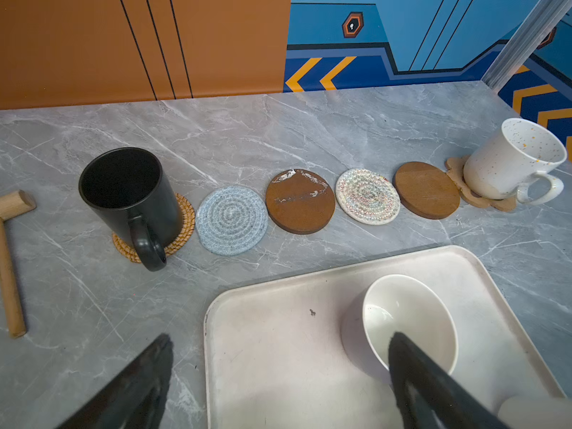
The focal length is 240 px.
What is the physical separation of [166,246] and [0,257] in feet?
0.606

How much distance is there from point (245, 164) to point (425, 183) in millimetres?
312

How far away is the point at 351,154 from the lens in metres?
0.451

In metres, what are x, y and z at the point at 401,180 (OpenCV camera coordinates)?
(0.196, -0.055, 0.414)

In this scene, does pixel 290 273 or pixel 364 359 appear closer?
pixel 364 359

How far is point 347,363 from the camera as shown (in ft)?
0.909

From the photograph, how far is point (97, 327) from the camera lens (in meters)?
0.270

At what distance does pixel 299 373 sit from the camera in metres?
0.267

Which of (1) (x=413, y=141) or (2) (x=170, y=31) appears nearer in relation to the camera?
(2) (x=170, y=31)

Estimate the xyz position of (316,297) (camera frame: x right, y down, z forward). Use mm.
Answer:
(38, 99, 310)

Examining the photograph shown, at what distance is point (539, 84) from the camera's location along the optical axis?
1.933 ft

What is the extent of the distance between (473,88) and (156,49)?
29.23 inches

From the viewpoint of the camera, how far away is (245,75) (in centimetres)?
50.7

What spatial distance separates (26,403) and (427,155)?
64.4 cm

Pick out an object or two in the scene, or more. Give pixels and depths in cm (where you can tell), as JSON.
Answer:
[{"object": "black cup", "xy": [129, 197]}, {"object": "paw coaster", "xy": [486, 202], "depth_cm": 41.6}, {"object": "grey round", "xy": [231, 220], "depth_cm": 34.8}, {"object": "plain brown disc", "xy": [425, 189], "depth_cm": 41.0}, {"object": "white round", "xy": [366, 196], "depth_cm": 39.5}, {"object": "speckled cup", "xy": [508, 159], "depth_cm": 35.6}]

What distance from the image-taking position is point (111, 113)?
44.2 cm

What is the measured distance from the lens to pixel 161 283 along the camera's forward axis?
0.301 meters

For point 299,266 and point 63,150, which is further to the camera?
point 63,150
